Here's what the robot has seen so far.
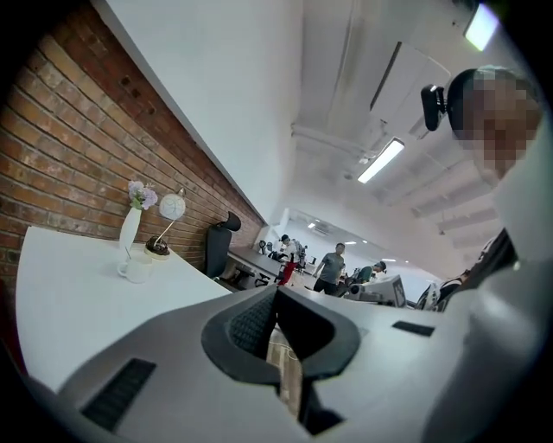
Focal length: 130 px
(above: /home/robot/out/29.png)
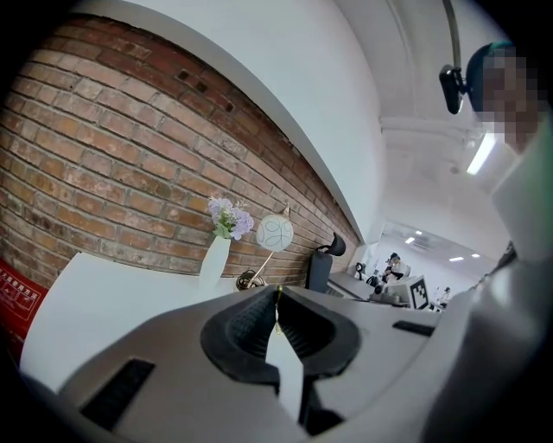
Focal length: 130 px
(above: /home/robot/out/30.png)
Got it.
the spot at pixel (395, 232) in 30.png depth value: 3.1 m.
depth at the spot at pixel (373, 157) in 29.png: 1.6 m.
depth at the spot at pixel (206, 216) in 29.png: 1.1 m.
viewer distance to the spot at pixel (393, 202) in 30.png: 2.3 m.
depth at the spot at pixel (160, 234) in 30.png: 0.3 m.
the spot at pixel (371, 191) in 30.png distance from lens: 1.4 m.
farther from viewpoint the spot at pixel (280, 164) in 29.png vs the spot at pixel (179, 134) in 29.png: The spot at pixel (280, 164) in 29.png.
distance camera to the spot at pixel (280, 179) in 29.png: 2.5 m.
